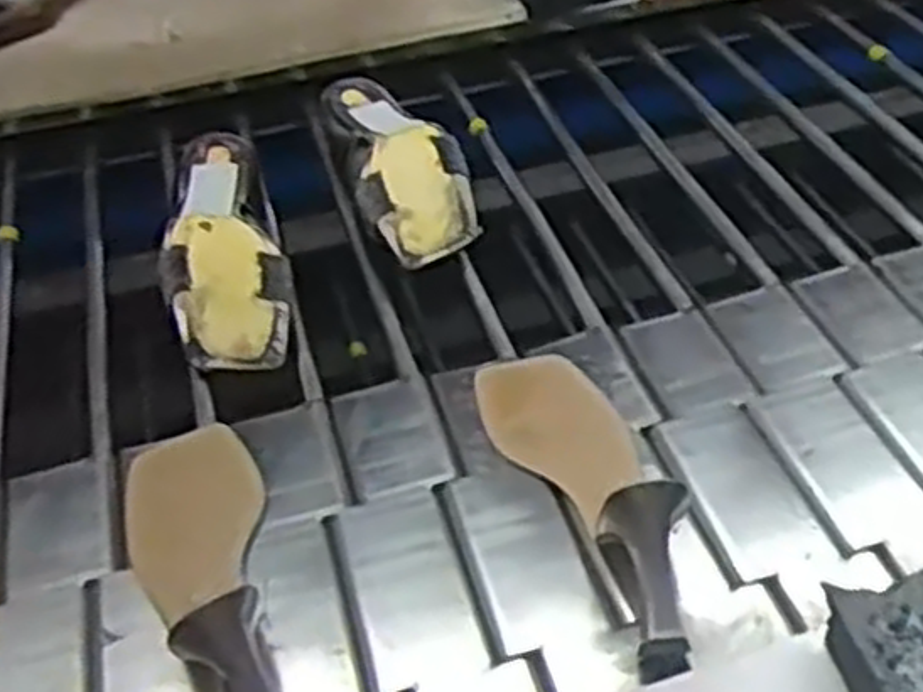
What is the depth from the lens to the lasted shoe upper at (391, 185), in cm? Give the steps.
Edge pixels: (359, 77), (426, 266)
Physical span parallel to the image plane ≈ 15.2 cm
Span in pixels = √((426 − 359)² + (266 − 77)²) = 201 px
Focal length ≈ 1190 px
Depth = focal length × physical span ÷ span in pixels = 1190 × 15.2 ÷ 201 = 90.0 cm
